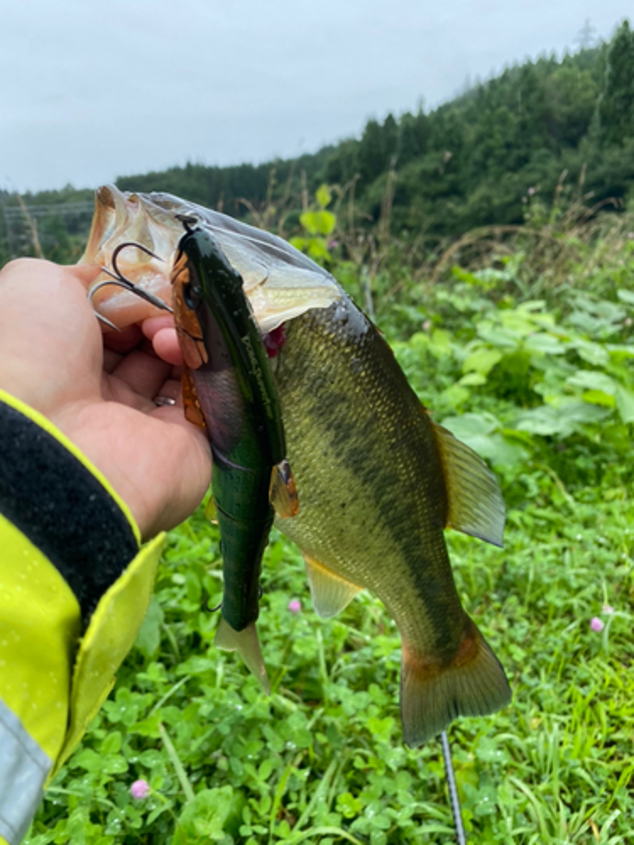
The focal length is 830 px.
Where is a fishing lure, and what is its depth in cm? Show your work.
Position in the image: (232, 426)
Edge pixels: (191, 220), (266, 686)
Span in the image = √((266 − 191)² + (686 − 220)²) = 472 px
Actual span ≈ 16.8 cm
Distance from the camera = focal length × actual span / span in the image = 830 × 16.8 / 472 = 29.5 cm
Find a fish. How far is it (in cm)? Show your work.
Position in the image: (352, 462)
Edge pixels: (174, 198), (499, 705)
Span in the image = √((499 − 174)² + (705 − 198)²) = 602 px
Actual span ≈ 27.1 cm
Distance from the camera = focal length × actual span / span in the image = 830 × 27.1 / 602 = 37.4 cm
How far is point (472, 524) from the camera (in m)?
0.407
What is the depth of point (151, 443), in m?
0.313
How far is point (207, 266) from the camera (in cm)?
27.4
